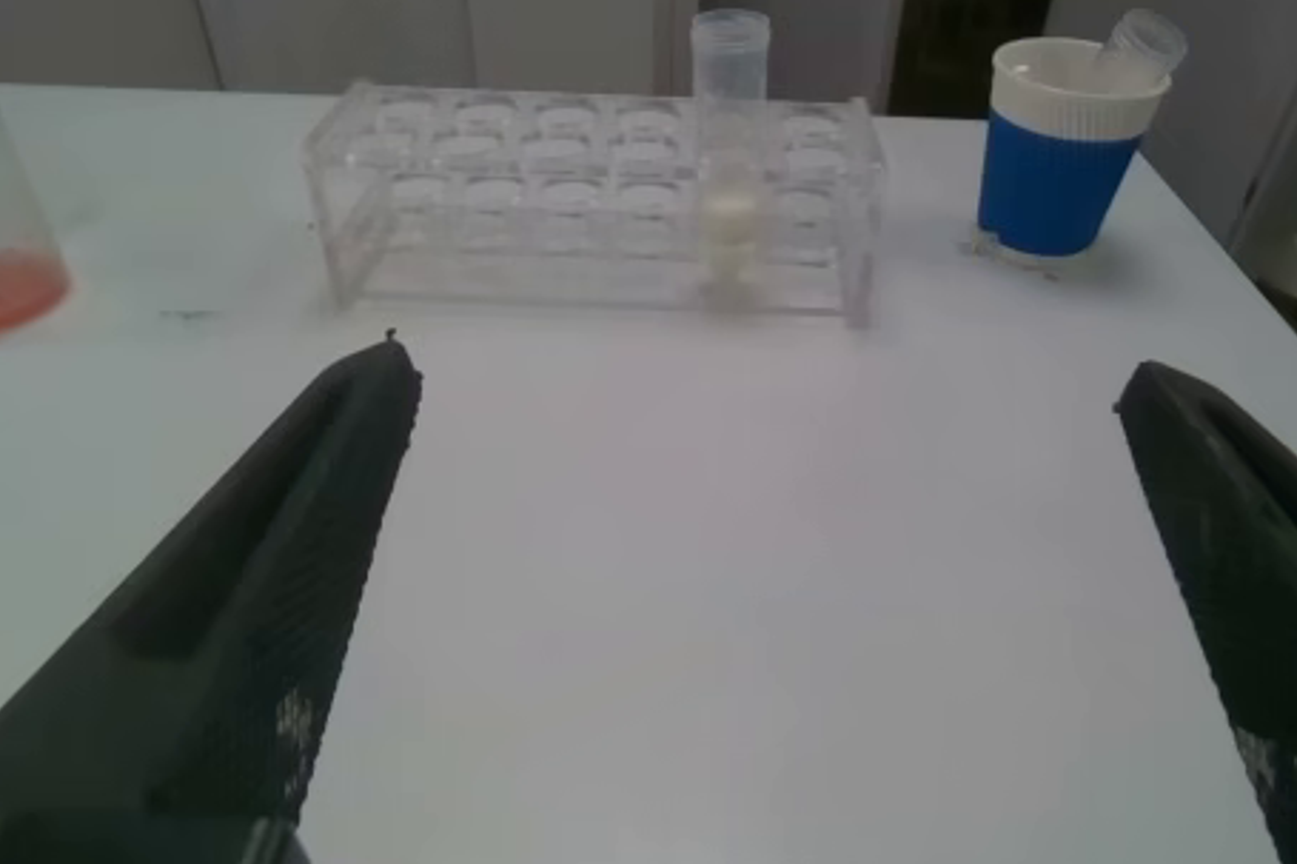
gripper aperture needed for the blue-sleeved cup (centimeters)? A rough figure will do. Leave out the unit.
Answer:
7
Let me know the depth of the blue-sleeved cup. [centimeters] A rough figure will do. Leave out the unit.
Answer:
41
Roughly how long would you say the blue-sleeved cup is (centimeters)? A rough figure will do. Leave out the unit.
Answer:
10
